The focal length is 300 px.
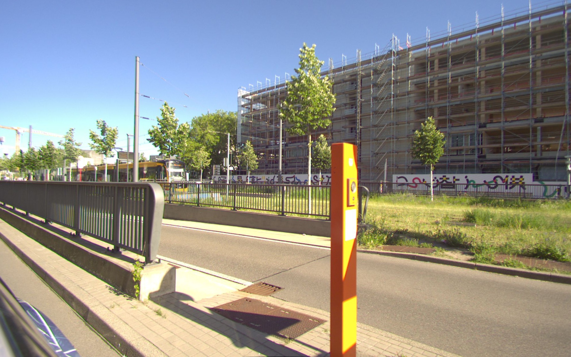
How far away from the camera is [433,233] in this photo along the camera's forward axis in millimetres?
7916

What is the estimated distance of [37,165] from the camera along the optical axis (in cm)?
4388

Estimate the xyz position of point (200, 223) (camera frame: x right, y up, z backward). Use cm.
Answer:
(-335, -185, -1230)

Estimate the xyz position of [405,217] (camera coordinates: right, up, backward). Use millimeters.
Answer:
(4964, -1564, -11810)

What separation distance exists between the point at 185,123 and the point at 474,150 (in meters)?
37.3

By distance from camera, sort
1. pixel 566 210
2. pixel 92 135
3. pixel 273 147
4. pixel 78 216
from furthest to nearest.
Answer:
pixel 273 147 > pixel 92 135 > pixel 566 210 > pixel 78 216

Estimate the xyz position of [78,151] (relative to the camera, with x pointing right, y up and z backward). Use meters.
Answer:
(-21.47, 2.67, -31.51)

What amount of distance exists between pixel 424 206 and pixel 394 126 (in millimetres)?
28695

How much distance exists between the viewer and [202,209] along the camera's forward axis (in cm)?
1237

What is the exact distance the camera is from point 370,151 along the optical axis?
46.8 metres

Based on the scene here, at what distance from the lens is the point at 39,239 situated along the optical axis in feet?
21.3

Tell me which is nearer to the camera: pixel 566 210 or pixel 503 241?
pixel 503 241

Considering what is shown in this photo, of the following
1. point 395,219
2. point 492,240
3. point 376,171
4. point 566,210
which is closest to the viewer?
point 492,240

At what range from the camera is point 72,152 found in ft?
97.5

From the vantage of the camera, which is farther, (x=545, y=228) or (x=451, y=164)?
(x=451, y=164)

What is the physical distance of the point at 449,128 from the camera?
39.0 meters

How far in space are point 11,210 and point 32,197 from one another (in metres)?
3.50

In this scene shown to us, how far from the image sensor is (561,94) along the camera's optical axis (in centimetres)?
3411

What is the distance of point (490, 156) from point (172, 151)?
3749 centimetres

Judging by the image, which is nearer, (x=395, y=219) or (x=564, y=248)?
(x=564, y=248)

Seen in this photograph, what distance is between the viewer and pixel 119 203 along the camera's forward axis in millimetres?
4158

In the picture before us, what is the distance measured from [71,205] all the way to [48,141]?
40.6 m

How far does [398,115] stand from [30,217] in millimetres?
44432
